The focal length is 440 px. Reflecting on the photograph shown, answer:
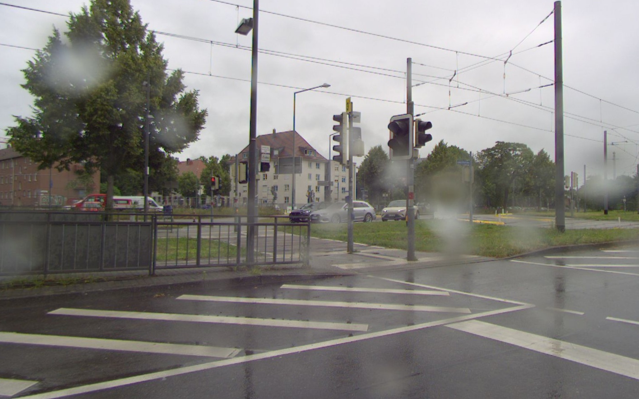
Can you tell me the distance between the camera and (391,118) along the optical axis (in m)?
9.86

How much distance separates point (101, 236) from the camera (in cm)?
688

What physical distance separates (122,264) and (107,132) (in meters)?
24.5

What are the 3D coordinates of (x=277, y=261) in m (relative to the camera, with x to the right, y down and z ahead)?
(-0.80, 1.14, 8.55)

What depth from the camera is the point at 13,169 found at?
8198 centimetres

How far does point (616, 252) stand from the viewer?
1066cm

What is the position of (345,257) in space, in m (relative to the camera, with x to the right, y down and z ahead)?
(0.60, 1.25, 9.94)

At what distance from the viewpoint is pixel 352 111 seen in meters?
12.6

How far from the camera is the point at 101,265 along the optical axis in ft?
22.6

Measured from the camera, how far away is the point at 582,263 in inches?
353

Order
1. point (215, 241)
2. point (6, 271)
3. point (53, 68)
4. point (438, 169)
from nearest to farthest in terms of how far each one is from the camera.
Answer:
1. point (6, 271)
2. point (215, 241)
3. point (53, 68)
4. point (438, 169)

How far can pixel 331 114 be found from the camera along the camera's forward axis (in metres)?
12.2

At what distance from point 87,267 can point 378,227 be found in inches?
594

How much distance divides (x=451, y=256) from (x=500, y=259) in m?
1.16

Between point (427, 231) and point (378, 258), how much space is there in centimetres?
841

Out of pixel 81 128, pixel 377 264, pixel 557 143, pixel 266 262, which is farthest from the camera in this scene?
pixel 81 128

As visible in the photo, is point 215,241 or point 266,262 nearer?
point 266,262

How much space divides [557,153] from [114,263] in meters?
15.5

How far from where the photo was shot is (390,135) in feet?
32.3

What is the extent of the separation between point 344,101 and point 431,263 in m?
5.09

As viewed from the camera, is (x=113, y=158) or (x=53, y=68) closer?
(x=53, y=68)

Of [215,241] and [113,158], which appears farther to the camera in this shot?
[113,158]

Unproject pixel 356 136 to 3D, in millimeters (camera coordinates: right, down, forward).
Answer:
(1062, -1687, 12396)
